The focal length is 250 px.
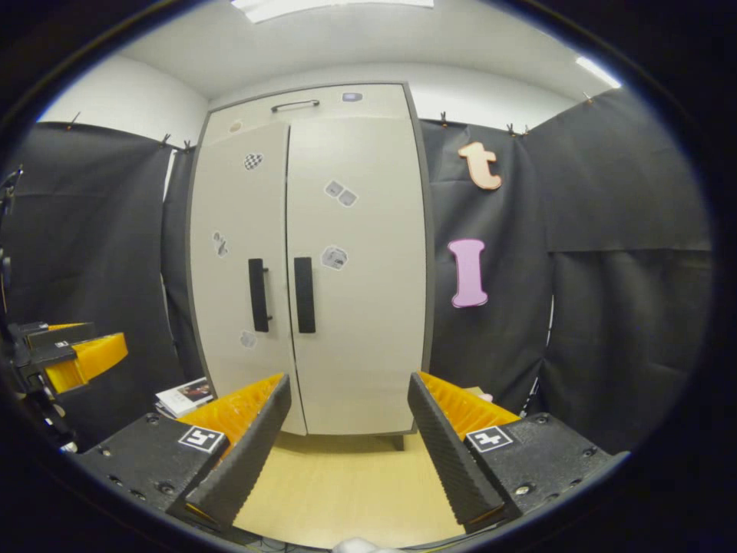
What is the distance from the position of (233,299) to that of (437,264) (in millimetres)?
784

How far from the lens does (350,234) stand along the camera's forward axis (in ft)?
1.359

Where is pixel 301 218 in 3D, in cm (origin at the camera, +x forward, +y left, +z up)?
(39.9, 11.3, 11.3)

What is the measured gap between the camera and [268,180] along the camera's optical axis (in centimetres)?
40.5

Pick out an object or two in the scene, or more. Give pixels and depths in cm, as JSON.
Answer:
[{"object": "booklet", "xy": [186, 396], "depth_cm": 55.6}]

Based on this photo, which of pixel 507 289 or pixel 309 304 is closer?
pixel 309 304

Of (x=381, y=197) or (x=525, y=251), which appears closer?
(x=381, y=197)

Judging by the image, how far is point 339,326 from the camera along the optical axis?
426mm

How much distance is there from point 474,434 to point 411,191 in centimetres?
43.8

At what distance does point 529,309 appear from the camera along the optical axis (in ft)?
3.081

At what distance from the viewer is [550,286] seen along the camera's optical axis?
91.4cm

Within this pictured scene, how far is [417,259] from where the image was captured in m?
0.443

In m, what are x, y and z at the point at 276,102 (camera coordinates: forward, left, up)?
(0.428, 0.210, 0.493)

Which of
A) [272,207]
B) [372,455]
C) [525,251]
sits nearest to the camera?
[272,207]

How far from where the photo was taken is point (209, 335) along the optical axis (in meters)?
0.447

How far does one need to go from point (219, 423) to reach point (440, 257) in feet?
3.229

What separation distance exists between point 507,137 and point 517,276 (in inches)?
30.95

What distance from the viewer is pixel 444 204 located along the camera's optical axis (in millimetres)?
964
